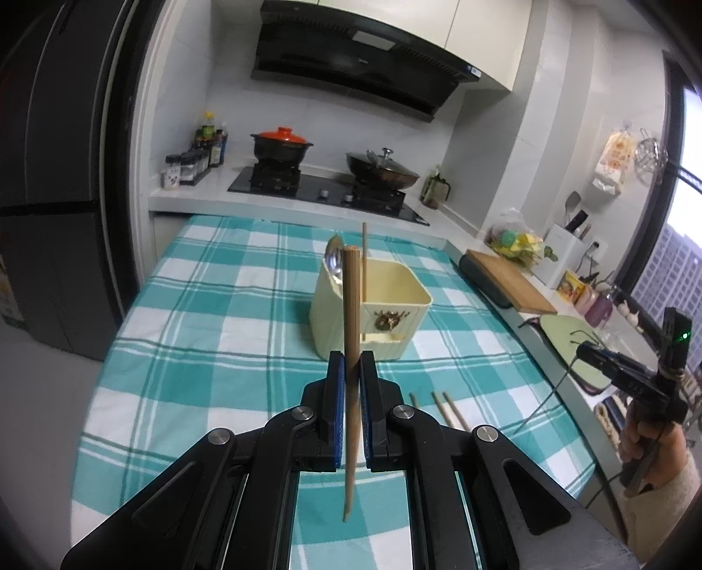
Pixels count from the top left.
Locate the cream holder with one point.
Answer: (373,316)
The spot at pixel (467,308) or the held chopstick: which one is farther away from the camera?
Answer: the spot at pixel (467,308)
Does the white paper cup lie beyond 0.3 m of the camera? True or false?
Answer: not in this picture
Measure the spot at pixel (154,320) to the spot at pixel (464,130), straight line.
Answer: about 1.501 m
